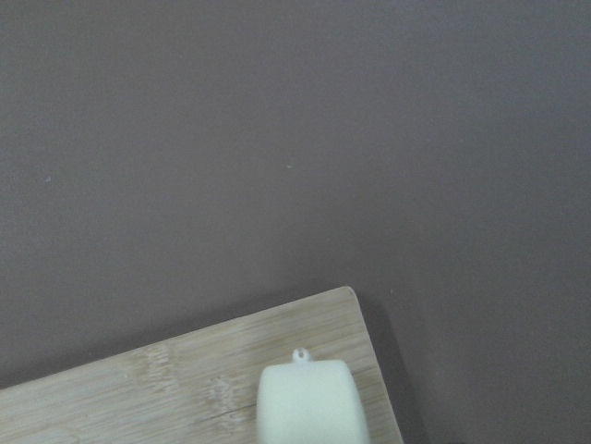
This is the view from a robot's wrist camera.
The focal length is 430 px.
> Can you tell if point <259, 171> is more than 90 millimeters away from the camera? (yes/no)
yes
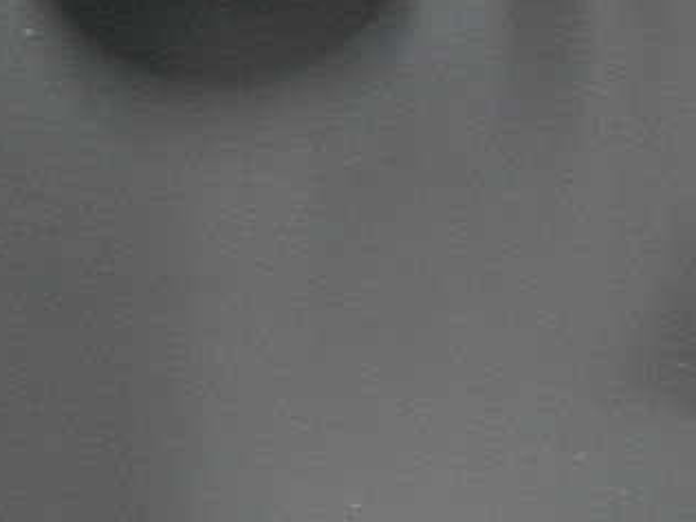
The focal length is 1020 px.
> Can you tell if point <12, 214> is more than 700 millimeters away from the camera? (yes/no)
no
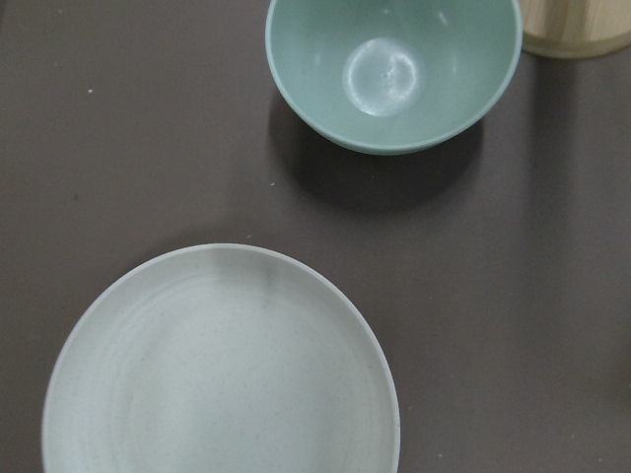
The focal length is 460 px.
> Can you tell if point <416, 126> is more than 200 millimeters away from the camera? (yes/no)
yes
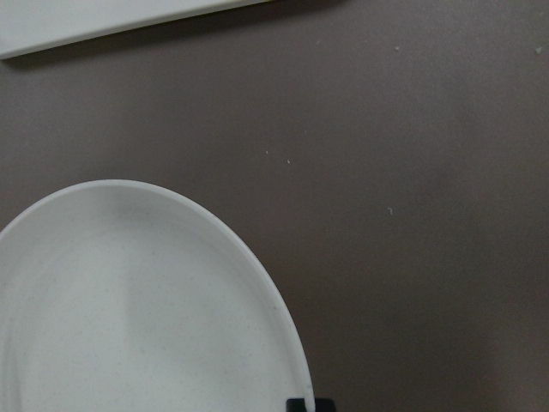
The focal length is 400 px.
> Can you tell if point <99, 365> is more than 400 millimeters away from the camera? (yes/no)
no
